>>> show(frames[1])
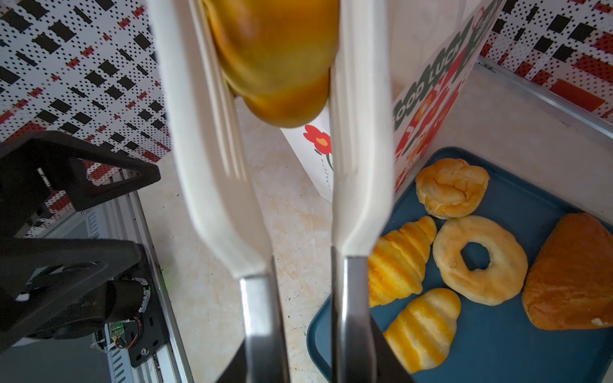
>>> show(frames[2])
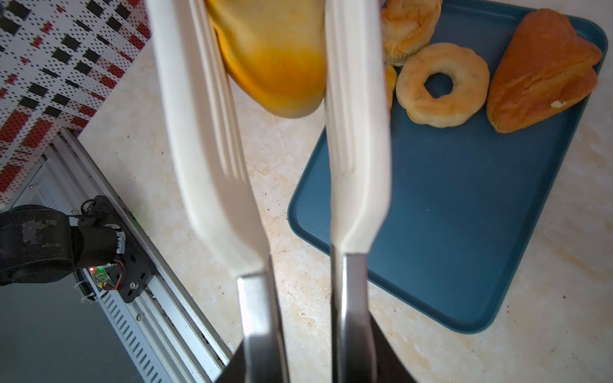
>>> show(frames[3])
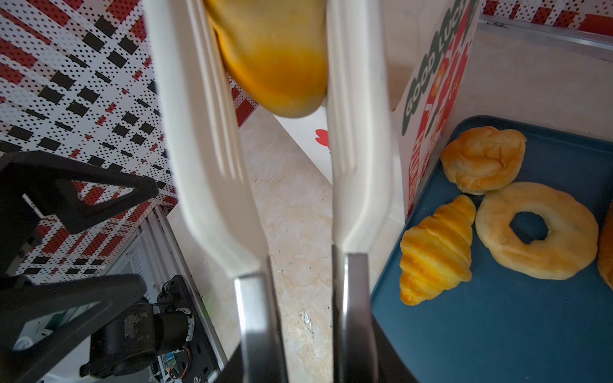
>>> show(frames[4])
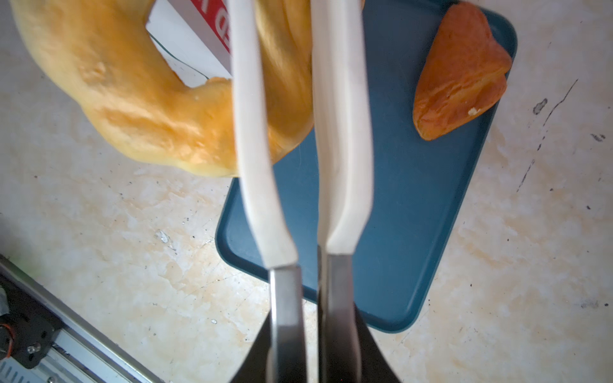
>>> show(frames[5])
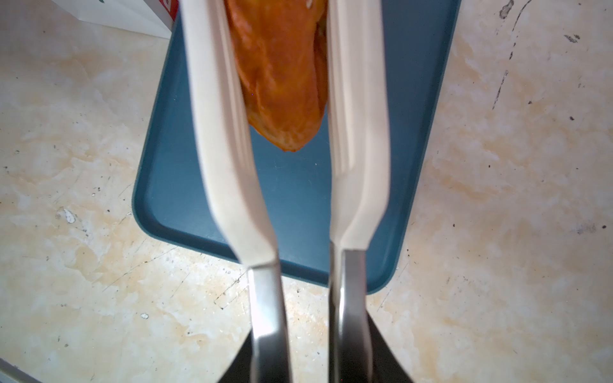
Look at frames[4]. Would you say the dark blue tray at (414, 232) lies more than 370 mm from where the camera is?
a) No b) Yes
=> a
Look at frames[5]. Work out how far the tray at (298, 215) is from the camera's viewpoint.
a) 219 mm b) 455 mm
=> a
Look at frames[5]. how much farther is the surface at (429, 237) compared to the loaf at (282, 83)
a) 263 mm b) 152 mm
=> b
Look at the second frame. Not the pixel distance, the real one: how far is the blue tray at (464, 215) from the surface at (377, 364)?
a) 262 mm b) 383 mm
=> a
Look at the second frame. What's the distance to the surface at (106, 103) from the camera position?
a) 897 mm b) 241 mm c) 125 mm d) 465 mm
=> d
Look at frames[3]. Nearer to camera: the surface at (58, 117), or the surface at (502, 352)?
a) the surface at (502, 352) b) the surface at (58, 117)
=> a
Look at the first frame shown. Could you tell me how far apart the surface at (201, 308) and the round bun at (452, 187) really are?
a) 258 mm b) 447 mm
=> b
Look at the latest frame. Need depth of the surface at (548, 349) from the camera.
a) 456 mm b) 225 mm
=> b
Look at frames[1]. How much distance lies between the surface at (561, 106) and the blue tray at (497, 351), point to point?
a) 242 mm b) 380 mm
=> b
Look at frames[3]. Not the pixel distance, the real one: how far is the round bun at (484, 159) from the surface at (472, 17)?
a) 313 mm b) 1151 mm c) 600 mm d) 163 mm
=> d
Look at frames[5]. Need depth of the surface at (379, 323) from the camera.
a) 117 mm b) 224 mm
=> b
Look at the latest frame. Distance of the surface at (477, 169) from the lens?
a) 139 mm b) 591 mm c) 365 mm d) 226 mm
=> d
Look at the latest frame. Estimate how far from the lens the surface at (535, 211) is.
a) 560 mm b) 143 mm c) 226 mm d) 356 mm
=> c
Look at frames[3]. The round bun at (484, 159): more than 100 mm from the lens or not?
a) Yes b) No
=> a
